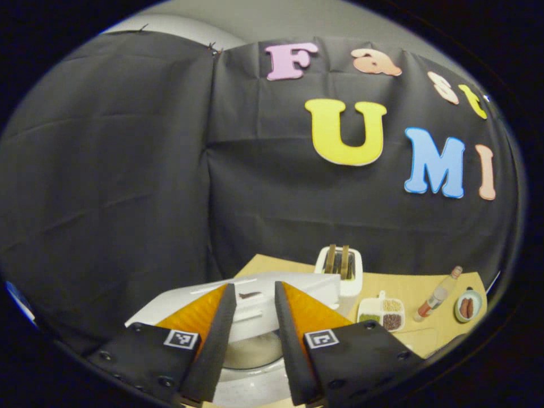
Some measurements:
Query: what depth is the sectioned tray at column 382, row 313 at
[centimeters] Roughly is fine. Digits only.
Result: 40
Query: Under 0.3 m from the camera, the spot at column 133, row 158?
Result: Nope.
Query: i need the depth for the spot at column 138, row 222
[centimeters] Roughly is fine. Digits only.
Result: 62
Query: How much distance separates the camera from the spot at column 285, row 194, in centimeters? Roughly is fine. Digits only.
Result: 80
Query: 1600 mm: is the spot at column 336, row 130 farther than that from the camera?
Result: Nope.
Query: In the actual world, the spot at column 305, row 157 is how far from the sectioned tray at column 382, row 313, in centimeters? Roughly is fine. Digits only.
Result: 74
